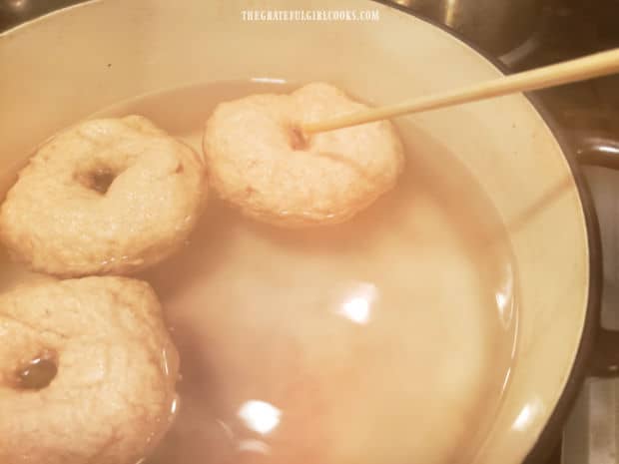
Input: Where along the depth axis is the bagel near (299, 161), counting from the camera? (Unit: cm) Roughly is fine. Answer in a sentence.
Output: From where the picture was taken, the bagel near (299, 161) is about 44 centimetres away.
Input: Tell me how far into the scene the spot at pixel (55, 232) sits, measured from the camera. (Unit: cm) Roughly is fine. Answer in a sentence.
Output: From the viewpoint of this photo, the spot at pixel (55, 232) is 43 centimetres away.
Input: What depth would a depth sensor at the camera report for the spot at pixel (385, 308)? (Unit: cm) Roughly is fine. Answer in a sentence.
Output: From the viewpoint of this photo, the spot at pixel (385, 308) is 46 centimetres away.
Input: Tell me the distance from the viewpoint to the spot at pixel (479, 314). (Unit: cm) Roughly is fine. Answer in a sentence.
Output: The depth of the spot at pixel (479, 314) is 45 centimetres.
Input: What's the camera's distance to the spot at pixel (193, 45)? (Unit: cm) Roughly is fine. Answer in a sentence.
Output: Relative to the camera, the spot at pixel (193, 45) sits at a depth of 51 centimetres.
